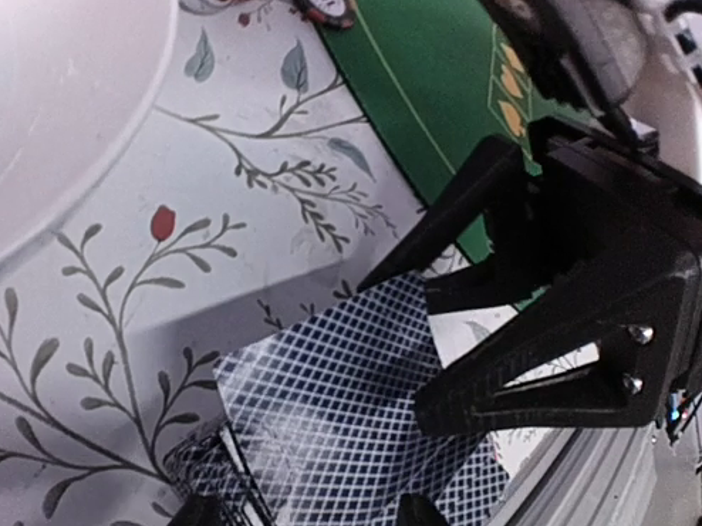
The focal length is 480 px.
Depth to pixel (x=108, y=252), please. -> 0.120 m
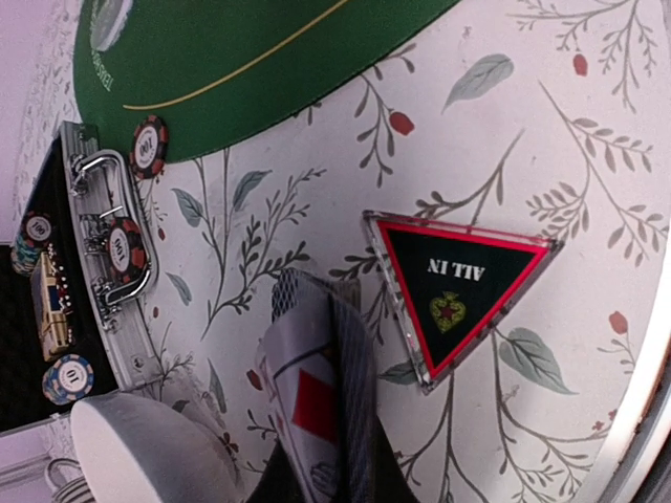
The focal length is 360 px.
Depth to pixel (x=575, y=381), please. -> 0.097 m
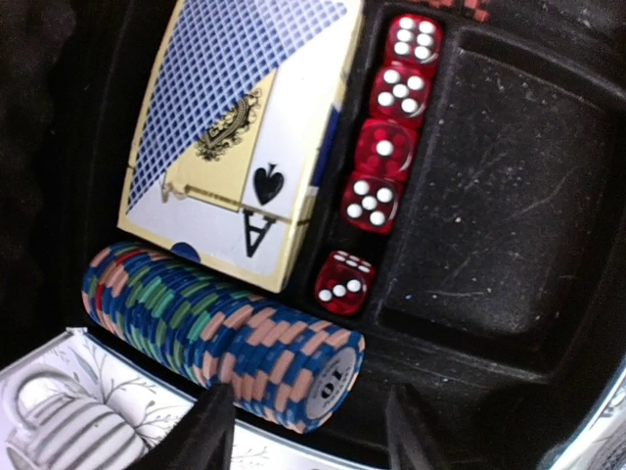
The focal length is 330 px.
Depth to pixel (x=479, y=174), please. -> 0.097 m
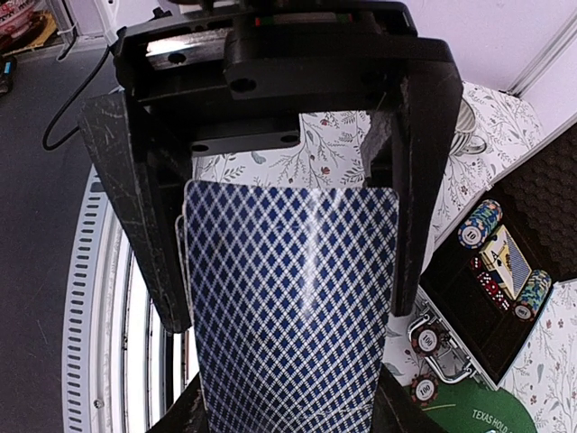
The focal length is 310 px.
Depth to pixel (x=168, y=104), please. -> 0.105 m
